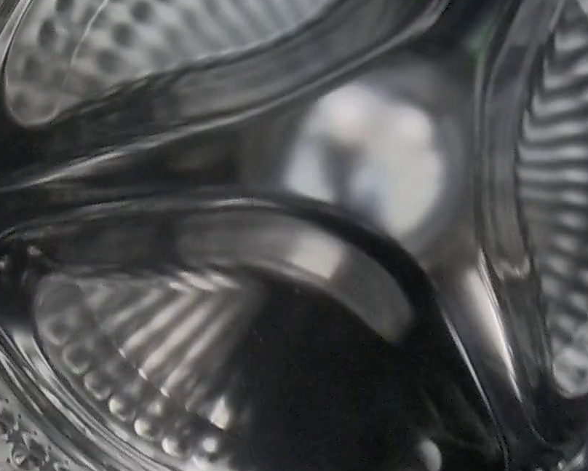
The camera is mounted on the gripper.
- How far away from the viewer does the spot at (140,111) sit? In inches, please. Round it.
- 8 inches
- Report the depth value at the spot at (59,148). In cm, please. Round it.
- 21 centimeters
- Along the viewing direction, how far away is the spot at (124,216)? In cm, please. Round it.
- 20 centimeters
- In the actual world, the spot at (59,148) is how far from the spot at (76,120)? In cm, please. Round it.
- 2 centimeters
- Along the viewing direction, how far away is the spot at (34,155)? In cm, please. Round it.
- 21 centimeters
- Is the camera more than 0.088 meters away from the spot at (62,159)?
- yes
